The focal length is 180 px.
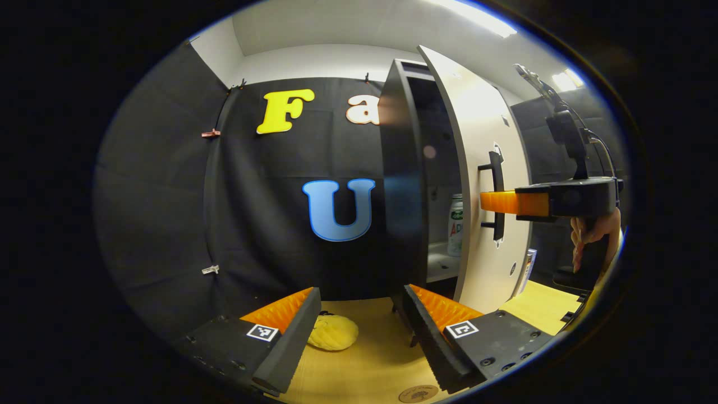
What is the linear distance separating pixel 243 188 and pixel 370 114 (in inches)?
30.36

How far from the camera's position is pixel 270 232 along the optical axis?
72.6cm

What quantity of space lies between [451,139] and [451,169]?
0.153 meters

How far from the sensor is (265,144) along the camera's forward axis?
73.5 cm

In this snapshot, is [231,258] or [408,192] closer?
[408,192]

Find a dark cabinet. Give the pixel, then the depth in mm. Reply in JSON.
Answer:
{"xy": [399, 185], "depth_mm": 472}

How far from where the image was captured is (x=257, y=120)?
72.8cm

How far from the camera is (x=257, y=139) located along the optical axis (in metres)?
0.728

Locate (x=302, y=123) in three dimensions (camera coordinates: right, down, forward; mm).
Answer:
(-268, -450, 771)

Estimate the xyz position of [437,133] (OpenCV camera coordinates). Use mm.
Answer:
(334, -335, 644)

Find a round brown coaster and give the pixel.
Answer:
(418, 394)

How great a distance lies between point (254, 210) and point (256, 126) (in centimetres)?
48.2

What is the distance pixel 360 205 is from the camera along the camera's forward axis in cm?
78.9

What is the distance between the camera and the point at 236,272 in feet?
2.211

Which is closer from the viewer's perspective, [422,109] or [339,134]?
[422,109]

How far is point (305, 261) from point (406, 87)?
817mm

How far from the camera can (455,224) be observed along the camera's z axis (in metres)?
0.463

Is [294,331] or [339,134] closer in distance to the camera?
[294,331]

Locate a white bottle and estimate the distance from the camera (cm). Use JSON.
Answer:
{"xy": [455, 224], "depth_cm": 46.3}

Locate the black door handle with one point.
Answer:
(497,168)

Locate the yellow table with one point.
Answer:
[364,365]

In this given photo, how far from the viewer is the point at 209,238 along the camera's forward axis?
25.58 inches
